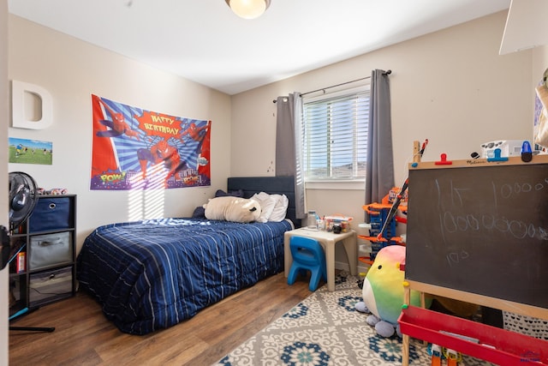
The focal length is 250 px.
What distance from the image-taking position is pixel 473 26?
87.4 inches

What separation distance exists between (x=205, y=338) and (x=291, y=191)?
1.96 m

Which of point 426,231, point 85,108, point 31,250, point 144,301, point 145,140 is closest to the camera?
point 426,231

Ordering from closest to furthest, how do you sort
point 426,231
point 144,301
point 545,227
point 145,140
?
point 545,227 → point 426,231 → point 144,301 → point 145,140

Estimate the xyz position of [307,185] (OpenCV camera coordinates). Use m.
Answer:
(0.44, 0.03, 3.28)

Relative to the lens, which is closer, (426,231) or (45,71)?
(426,231)

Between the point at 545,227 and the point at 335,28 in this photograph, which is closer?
the point at 545,227

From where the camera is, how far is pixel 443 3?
2023mm

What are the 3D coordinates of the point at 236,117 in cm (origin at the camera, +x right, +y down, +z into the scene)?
(-59, -104, 404)

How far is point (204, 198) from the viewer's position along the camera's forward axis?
3766 mm

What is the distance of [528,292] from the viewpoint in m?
1.10

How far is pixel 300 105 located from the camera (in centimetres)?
325

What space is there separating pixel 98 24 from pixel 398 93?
2.92m

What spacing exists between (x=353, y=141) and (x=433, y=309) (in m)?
1.80

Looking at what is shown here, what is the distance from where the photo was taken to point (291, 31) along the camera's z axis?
2.39 m

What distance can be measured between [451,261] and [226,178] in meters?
3.31

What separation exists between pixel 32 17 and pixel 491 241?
3.69 meters

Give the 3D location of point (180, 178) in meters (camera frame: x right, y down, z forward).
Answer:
(-1.27, -0.06, 3.43)

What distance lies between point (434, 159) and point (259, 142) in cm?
222

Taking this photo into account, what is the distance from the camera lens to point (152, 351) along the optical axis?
1571mm

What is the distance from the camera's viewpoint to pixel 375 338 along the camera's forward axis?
5.55ft

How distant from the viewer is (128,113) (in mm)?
2891

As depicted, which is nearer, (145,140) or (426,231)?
(426,231)
